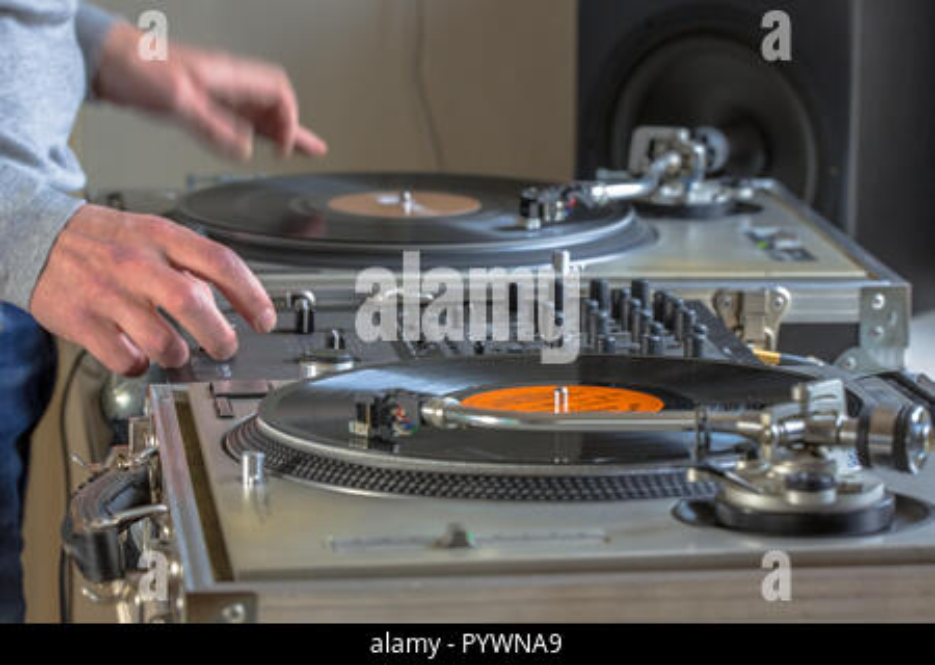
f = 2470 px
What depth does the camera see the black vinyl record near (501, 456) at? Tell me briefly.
About 1.17 m from the camera.
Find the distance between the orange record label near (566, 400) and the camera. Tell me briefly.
Its depth is about 1.26 m.
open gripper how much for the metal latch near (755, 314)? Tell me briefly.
roughly 0.04 m
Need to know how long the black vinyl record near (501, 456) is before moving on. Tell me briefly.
It measures roughly 0.27 m.
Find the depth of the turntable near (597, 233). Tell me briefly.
1.71 m from the camera.
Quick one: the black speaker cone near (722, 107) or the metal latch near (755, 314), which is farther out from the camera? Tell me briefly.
The black speaker cone is farther.
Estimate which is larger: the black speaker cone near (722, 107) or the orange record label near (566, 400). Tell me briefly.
The black speaker cone, by longest dimension.
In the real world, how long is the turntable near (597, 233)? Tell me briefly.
I'd guess 0.57 m.
